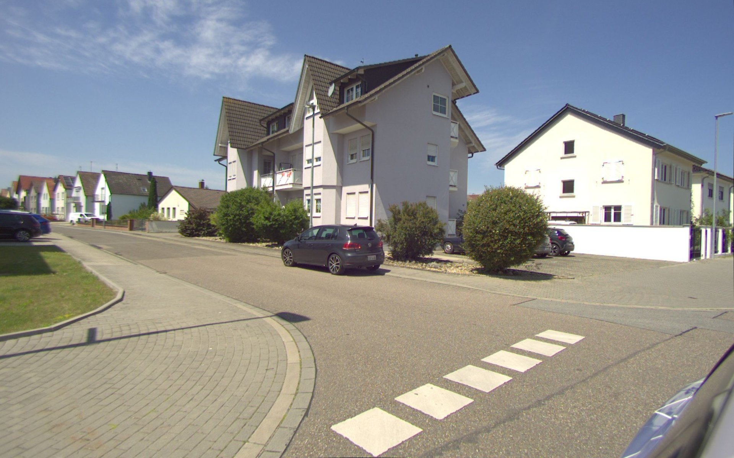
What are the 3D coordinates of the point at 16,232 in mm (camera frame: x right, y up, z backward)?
(-17546, -379, -19274)

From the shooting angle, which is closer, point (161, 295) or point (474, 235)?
point (161, 295)

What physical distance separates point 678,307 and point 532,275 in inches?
156

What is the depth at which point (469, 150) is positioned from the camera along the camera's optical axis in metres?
26.4

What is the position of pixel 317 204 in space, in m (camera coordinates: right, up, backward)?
(-2.55, 1.10, -21.97)

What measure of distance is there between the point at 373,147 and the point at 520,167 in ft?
57.6

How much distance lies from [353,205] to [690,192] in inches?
1039

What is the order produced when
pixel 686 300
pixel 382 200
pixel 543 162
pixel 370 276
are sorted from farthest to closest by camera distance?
pixel 543 162 > pixel 382 200 > pixel 370 276 > pixel 686 300

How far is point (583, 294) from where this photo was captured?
876 centimetres

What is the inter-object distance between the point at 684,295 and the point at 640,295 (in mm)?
1175

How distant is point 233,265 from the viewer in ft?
42.8

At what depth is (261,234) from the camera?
24219 mm

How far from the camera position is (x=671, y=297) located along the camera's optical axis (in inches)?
344

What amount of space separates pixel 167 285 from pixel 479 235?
8.29m

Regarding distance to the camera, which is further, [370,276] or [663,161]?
[663,161]

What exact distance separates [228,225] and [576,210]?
24.0 m

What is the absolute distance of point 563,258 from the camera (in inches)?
710

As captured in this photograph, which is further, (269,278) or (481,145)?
(481,145)

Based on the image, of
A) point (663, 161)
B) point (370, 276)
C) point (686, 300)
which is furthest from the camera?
point (663, 161)

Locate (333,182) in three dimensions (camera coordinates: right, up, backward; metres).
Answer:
(-1.60, 2.25, -20.98)

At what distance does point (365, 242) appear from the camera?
1138cm

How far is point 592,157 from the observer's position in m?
26.8

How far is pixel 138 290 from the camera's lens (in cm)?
775
